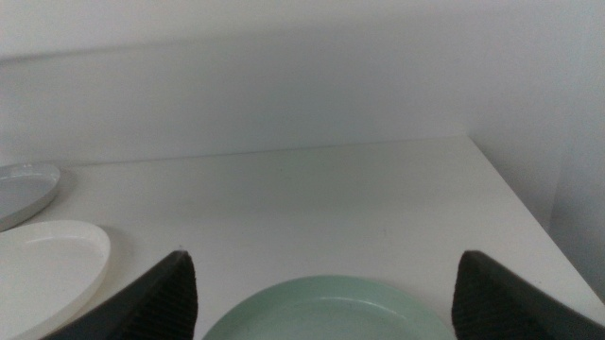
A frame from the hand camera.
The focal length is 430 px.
> What's the image-vertical offset of the mint bowl at (326, 312) from the gripper's line in the wrist camera?
down 0.153 m
> With 0.5 m more along my pointing direction, would I still be short of the white bowl at (43, 269)?
no
> how far forward must the claw go to be level with the mint bowl at (326, 312)
0.185 m
> Which way is the white bowl at (43, 269) from the fingertips, left or right, and how far?
left 0.268 m
